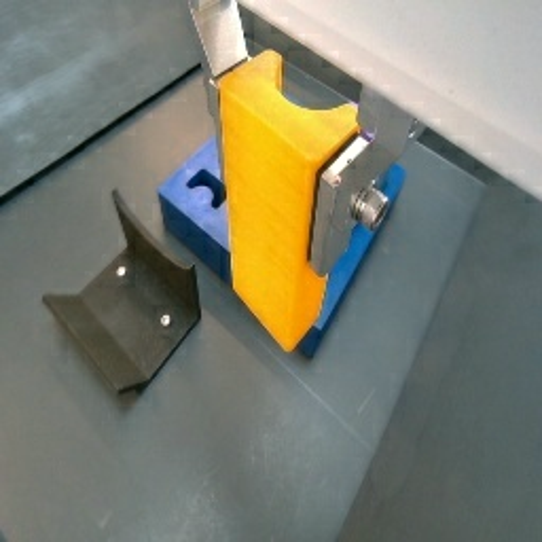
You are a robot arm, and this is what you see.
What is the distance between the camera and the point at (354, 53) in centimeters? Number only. 7.8
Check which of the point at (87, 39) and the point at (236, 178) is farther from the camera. point at (87, 39)
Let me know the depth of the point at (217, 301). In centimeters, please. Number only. 38.6
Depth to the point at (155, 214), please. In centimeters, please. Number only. 44.1
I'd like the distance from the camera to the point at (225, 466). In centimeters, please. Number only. 30.6
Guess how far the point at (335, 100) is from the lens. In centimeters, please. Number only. 58.8
